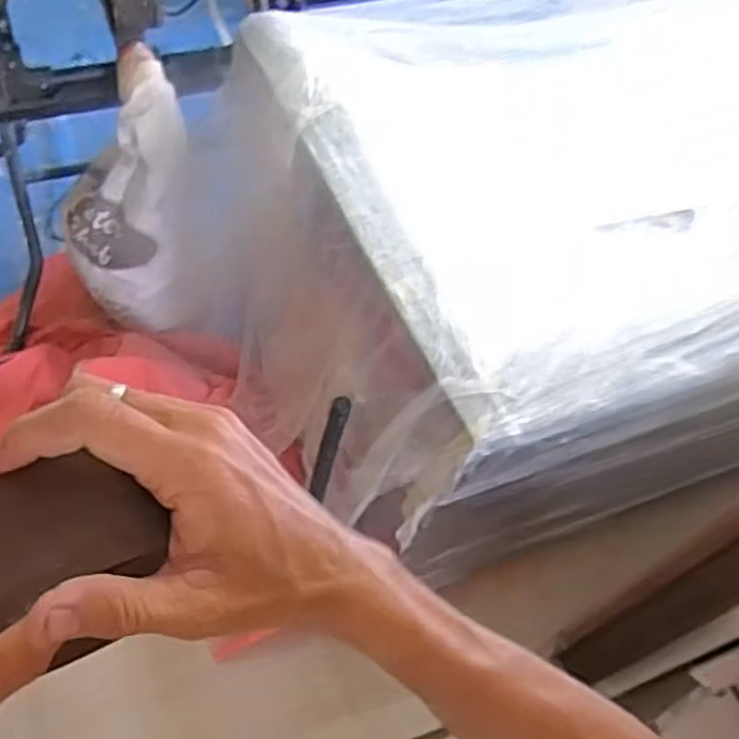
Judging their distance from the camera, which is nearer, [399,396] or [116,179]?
[399,396]

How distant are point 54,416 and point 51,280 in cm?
170.2

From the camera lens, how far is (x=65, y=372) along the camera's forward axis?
1655mm

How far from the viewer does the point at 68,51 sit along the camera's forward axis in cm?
243.6

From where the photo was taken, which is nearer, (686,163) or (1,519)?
(1,519)

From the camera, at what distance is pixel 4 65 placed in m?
1.434

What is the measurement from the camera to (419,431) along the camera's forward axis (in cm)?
109.1

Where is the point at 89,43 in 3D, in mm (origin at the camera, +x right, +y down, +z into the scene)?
(-880, -996, 2515)

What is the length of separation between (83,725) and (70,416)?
4.228ft

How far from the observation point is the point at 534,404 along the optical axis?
101.8 centimetres

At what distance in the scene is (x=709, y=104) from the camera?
5.081ft

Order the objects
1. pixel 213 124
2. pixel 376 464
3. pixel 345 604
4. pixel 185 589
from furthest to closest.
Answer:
pixel 213 124
pixel 376 464
pixel 345 604
pixel 185 589

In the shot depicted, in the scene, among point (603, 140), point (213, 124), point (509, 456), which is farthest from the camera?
point (603, 140)

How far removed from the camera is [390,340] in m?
1.116

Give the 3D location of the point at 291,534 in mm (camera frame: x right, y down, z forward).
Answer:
(-29, 62, 287)

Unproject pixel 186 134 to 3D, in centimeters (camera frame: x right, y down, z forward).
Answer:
(-34.7, -42.5, 150.6)

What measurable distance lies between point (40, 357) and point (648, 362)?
1.209m

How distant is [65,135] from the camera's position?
91.49 inches

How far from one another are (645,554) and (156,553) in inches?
64.86

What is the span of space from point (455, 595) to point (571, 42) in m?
1.170

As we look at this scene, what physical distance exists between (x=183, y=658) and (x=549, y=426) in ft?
2.598

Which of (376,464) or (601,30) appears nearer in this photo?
(376,464)

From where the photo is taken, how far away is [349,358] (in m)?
1.228
